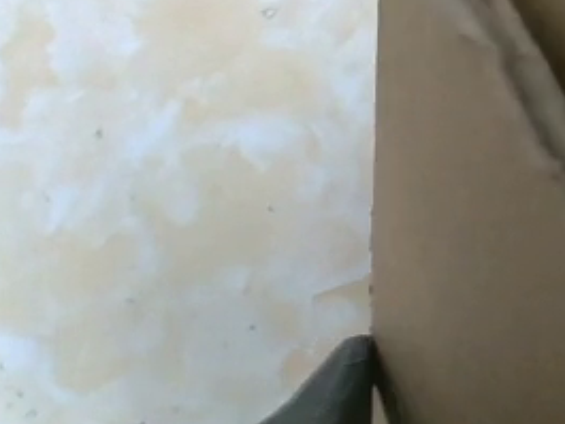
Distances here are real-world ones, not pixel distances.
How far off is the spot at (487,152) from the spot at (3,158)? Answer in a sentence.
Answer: That's roughly 19.6 centimetres.
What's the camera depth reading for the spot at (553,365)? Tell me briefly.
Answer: 7.5 centimetres.
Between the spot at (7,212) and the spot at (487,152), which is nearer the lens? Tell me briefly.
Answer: The spot at (487,152), it seems.
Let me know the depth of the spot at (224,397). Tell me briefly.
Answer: 22.8 centimetres.
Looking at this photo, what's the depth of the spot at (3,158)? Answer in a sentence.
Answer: I'd say 25.3 centimetres.
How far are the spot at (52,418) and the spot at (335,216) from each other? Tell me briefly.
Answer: 9.3 centimetres
